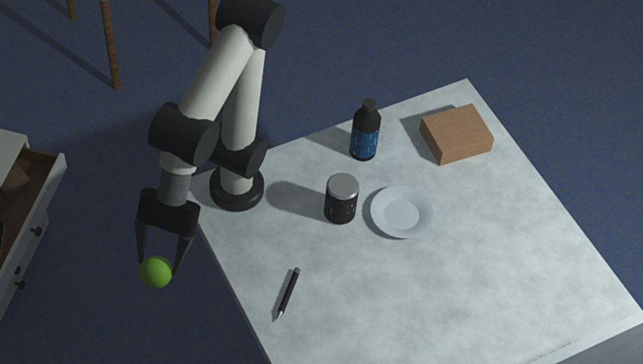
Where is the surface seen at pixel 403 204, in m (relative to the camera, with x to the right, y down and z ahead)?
(0.192, 0.052, 2.502)

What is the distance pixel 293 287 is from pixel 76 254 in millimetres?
1214

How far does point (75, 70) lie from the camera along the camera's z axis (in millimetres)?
3775

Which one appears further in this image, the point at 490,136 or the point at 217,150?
the point at 490,136

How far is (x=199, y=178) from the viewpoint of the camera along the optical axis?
2.515 metres

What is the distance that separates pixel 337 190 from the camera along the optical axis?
238.2cm

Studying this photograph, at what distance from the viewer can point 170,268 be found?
7.310 feet

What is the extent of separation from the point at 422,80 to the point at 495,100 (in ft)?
0.882

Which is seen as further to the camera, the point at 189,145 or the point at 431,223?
the point at 431,223

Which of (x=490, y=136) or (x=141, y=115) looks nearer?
(x=490, y=136)

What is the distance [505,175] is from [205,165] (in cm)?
129.3

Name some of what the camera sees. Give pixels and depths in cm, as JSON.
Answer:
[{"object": "plate", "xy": [402, 211], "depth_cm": 248.9}, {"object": "marker", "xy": [288, 292], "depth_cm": 233.2}]

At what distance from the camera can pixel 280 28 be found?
213.5cm

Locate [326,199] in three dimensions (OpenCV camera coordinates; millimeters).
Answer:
(11, 39, 2415)

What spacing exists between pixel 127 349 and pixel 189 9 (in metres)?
1.410

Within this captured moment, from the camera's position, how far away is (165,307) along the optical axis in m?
3.243

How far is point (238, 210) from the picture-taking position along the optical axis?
2456 mm

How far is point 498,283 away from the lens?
239.4cm
